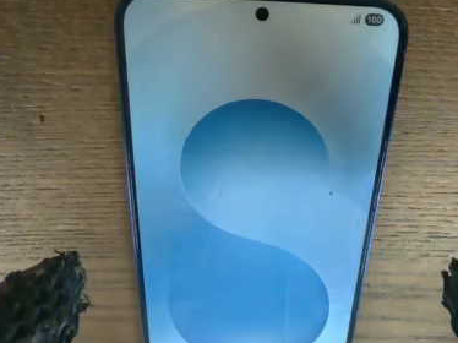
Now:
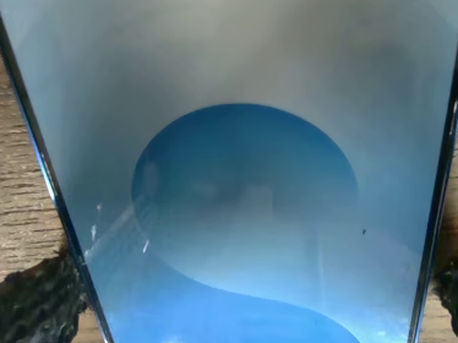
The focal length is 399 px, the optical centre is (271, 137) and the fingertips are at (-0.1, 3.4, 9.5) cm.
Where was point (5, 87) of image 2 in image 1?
[104, 77]
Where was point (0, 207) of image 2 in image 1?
[77, 163]
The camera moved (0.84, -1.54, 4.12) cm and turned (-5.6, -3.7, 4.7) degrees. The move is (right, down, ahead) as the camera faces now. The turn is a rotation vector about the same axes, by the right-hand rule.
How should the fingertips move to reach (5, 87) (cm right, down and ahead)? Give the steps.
Match in image 1: (104, 77)
Lens distortion: small
Without the rotation = (104, 77) rotated by (5.6, 3.7, -4.7) degrees = (125, 51)
Parallax in x = 125 - 5 = 120 px
Pixels from centre = 125 - 271 = -146 px
Depth = (focal length * move right - pixels from centre * move ahead) / parallax = (399 * 0.84 - (-146) * 4.12) / 120 = (335.16 - (-601.52)) / 120 = 936.68 / 120 = 7.8 cm
Right of the camera = (x - centre x) * depth / focal length = (5 - 271) * 7.8 / 399 = -5.2 cm
Down from the camera = (y - centre y) * depth / focal length = (87 - 137) * 7.8 / 399 = -1.0 cm
From the fingertips = (right, down, depth) - fingertips = (-5.2, -1.0, 7.8) - (-0.1, 3.4, 9.5) = (-5.1, -4.4, -1.7) cm
Between the fingers? no
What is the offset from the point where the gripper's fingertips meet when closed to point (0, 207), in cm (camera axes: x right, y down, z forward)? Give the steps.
Match in image 1: (77, 163)
Lens distortion: small
Without the rotation = (77, 163) rotated by (5.6, 3.7, -4.7) degrees = (110, 138)
Parallax in x = 110 - 0 = 110 px
Pixels from centre = 110 - 271 = -161 px
Depth = (focal length * move right - pixels from centre * move ahead) / parallax = (399 * 0.84 - (-161) * 4.12) / 110 = (335.16 - (-663.32)) / 110 = 998.48 / 110 = 9.1 cm
Right of the camera = (x - centre x) * depth / focal length = (0 - 271) * 9.1 / 399 = -6.2 cm
Down from the camera = (y - centre y) * depth / focal length = (207 - 137) * 9.1 / 399 = 1.6 cm
From the fingertips = (right, down, depth) - fingertips = (-6.2, 1.6, 9.1) - (-0.1, 3.4, 9.5) = (-6.1, -1.8, -0.4) cm
Between the fingers? no
